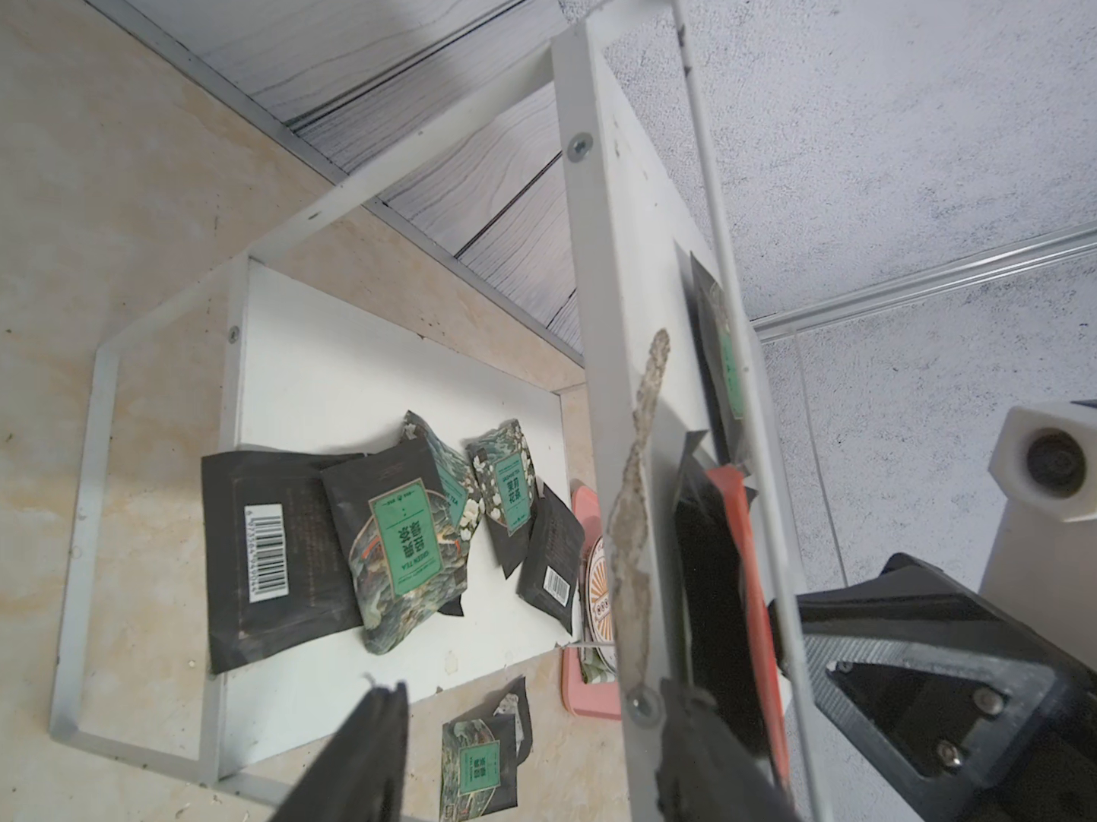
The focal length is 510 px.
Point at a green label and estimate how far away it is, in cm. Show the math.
Position in the image: (401, 509)
Endpoints: (395, 489), (422, 584)
Size in the image = sqrt((422 - 395)^2 + (584 - 489)^2) = 99 px
Actual size: about 4.9 cm
Distance from the camera = focal length * actual size / size in the image = 510 * 4.9 / 99 = 25.2 cm
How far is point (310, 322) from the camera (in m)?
0.251
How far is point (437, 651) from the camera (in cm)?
28.3
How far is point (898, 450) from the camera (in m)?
0.742
